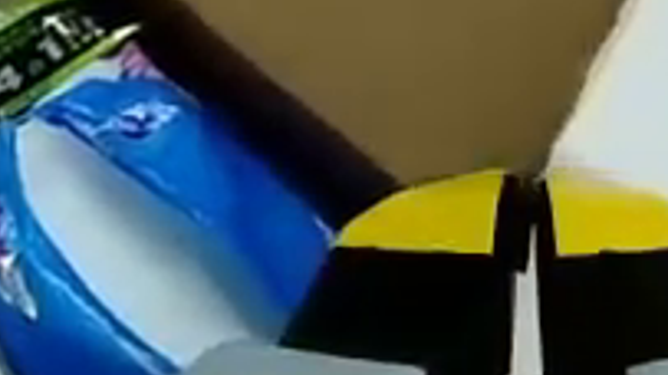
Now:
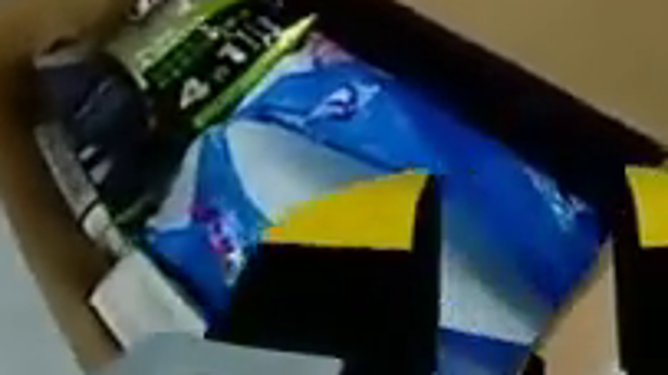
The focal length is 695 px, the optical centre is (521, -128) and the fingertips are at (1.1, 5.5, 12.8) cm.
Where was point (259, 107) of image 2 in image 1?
[55, 108]
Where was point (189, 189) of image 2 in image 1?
out of view
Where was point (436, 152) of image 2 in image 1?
[222, 189]
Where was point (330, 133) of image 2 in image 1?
[118, 148]
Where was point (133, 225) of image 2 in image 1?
out of view
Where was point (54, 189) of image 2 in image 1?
out of view
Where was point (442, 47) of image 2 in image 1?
[249, 79]
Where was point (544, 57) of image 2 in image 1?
[349, 105]
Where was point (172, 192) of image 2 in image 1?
out of view
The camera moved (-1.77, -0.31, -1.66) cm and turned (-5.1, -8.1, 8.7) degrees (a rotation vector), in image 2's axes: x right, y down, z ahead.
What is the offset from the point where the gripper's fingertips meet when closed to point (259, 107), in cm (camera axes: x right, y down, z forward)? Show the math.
In image 1: (55, 108)
Lens distortion: too large to triangulate
Depth by eye ≈ 19.8 cm
Right of the camera ≈ -8.2 cm
Down from the camera ≈ 7.4 cm
From the fingertips = (right, down, depth) - fingertips = (-8.2, 7.4, 19.8) - (1.1, 5.5, 12.8) = (-9.3, 1.9, 7.0) cm
Between the fingers? no
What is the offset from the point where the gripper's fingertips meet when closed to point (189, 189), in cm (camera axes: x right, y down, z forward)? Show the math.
In image 1: out of view, so can't triangulate
Depth by eye ≈ 18.6 cm
Right of the camera ≈ -10.6 cm
Down from the camera ≈ 10.1 cm
From the fingertips = (right, down, depth) - fingertips = (-10.6, 10.1, 18.6) - (1.1, 5.5, 12.8) = (-11.7, 4.6, 5.8) cm
Between the fingers? no
